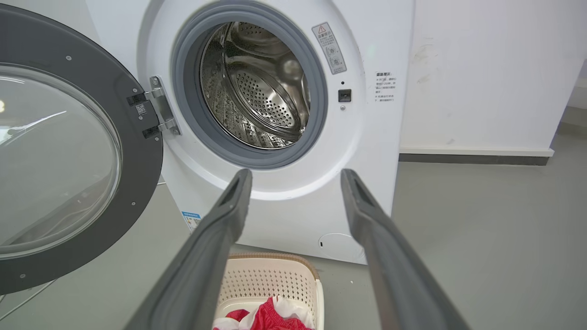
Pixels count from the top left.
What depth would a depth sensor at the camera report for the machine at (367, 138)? 16.3 in.
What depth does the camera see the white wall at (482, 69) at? 30.5 in.
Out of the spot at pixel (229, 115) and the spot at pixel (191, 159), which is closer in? The spot at pixel (191, 159).
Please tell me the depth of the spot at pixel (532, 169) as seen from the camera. 33.9 in.
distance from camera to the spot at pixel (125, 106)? 17.7 in.
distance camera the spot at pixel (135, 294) 25.6 in.
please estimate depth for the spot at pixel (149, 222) 36.6 in.
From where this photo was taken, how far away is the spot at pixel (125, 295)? 25.6 in.
